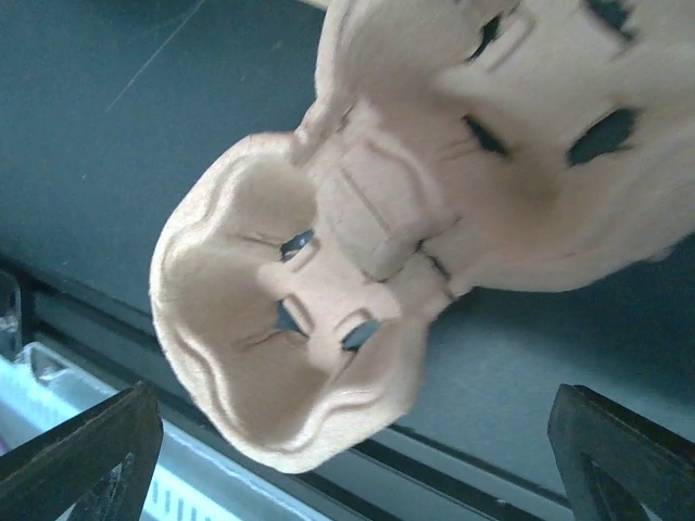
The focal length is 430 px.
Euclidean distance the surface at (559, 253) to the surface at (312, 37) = 13.1 centimetres
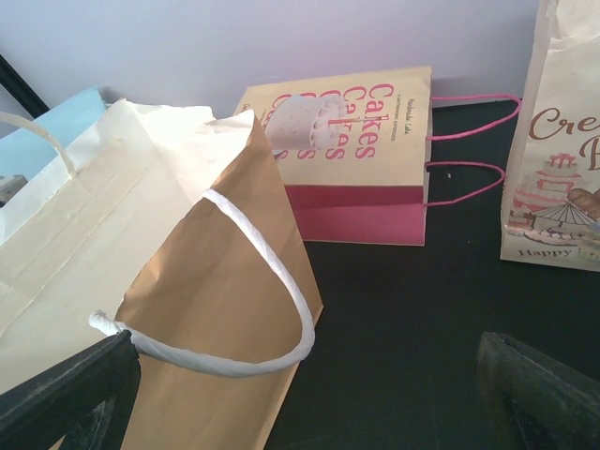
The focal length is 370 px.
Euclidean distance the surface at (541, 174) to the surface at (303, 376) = 28.6 centimetres
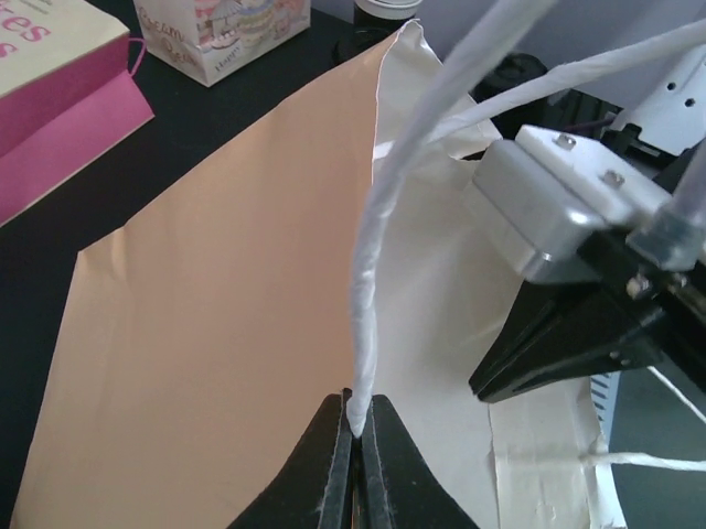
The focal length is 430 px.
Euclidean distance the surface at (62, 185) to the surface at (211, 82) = 21.9 centimetres
